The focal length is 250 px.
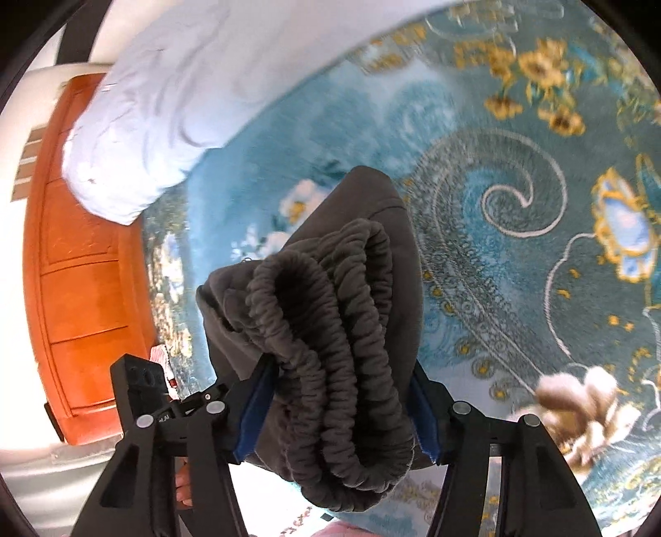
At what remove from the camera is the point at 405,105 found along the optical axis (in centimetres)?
19.9

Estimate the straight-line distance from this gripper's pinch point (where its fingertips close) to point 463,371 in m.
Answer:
0.15

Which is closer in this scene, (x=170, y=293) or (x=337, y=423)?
(x=337, y=423)

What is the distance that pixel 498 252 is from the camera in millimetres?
176

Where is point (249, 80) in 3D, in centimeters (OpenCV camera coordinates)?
(-11.9, -29.0, 25.5)

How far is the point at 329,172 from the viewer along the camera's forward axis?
0.26m

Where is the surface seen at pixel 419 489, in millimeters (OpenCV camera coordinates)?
(110, 260, 240)

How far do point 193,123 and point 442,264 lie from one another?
0.45 meters

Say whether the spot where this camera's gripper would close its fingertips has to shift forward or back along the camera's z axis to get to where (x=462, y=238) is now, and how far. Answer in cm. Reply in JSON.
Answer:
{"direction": "forward", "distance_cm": 6.4}

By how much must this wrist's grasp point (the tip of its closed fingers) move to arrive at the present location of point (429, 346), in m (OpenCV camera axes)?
(0.088, 0.019, 0.094)

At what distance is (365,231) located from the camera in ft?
0.34

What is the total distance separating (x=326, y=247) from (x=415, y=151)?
16.5cm

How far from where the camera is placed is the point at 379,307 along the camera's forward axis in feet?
0.34

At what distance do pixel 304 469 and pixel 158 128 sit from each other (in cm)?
61.5

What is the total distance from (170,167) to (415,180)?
49.3 centimetres

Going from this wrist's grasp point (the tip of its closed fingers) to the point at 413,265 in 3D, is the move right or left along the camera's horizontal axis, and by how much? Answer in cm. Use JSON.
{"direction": "right", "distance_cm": 3.5}

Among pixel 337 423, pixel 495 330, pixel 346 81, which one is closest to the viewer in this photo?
pixel 337 423

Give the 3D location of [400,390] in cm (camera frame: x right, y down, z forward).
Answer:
(2.7, 4.2, 9.6)

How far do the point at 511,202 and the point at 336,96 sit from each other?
0.736 feet

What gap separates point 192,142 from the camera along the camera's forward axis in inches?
14.01

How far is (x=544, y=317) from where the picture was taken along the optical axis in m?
0.16

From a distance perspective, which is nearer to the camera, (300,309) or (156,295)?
(300,309)

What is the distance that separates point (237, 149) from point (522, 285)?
43.5 centimetres

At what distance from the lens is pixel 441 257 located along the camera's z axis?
20.7cm

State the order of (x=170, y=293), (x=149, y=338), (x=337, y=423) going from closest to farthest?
1. (x=337, y=423)
2. (x=170, y=293)
3. (x=149, y=338)

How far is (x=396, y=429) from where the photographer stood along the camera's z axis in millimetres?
84

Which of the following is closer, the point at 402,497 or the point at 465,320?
the point at 465,320
